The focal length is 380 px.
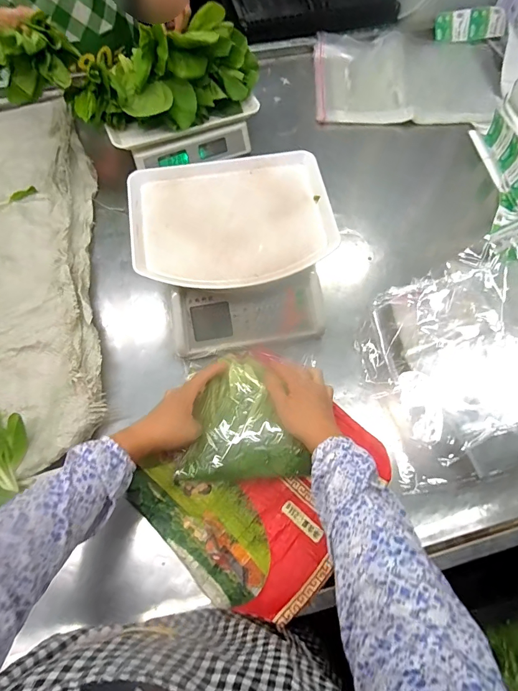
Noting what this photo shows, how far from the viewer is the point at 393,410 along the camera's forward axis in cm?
56.8

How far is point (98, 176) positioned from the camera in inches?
30.01

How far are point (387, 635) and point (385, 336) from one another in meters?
0.40

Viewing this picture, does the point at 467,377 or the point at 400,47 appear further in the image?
the point at 400,47

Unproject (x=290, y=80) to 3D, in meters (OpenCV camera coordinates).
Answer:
(0.075, -0.629, 0.909)

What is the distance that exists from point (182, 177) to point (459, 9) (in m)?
0.91

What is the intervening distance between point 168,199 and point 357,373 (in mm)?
398

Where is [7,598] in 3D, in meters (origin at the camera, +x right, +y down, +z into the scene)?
(-0.212, 0.214, 0.323)

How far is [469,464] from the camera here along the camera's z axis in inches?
20.24

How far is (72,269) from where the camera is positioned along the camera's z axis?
24.92 inches

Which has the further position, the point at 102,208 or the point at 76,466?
the point at 102,208

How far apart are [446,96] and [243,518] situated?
1.07 meters

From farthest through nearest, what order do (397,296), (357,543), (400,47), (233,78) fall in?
(400,47) → (233,78) → (397,296) → (357,543)

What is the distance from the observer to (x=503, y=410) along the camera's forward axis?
52.9 cm

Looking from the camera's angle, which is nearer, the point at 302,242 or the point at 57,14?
the point at 302,242

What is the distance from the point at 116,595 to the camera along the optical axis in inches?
19.58

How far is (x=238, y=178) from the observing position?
1.979 feet

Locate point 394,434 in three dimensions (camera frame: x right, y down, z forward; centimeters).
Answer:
(19.8, 13.1, 56.1)

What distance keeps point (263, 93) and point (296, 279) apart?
1.922 feet

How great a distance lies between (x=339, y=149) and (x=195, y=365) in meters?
0.64

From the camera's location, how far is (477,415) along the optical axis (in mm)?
526

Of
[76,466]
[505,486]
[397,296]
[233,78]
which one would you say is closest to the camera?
[76,466]

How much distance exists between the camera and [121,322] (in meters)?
0.65
